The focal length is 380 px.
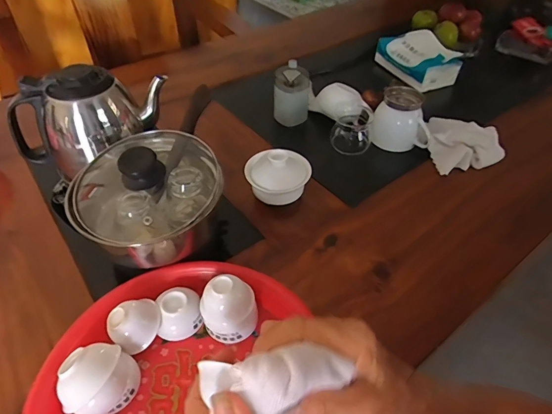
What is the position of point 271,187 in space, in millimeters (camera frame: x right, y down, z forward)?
(-6, -24, 478)

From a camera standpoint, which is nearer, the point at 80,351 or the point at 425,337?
the point at 80,351

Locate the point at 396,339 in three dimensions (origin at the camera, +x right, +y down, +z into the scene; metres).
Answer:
(0.124, 0.136, 0.388)

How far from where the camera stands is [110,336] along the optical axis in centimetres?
35.4

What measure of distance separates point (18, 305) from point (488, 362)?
125.4 centimetres

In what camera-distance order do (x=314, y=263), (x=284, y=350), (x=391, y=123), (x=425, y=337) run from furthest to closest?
(x=391, y=123), (x=314, y=263), (x=425, y=337), (x=284, y=350)

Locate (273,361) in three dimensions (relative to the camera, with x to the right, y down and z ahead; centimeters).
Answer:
(-0.2, 8.5, 20.8)

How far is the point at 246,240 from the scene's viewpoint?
2.180 feet

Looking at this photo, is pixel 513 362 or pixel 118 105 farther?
pixel 513 362

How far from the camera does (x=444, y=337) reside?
39.0cm

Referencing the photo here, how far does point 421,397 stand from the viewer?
0.25 meters

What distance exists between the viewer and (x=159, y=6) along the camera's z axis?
5.002ft

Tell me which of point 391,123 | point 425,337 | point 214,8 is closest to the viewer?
point 425,337

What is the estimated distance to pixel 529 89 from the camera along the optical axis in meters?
0.82

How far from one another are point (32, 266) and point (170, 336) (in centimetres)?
19.9

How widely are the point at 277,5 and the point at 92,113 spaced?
1.26 m

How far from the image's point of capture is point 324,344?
22.6cm

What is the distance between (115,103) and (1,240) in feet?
0.73

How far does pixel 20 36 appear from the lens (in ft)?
4.07

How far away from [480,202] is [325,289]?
26.9 cm

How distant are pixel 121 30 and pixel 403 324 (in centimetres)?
135.9

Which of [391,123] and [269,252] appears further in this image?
[391,123]

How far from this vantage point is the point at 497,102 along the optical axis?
84.5cm
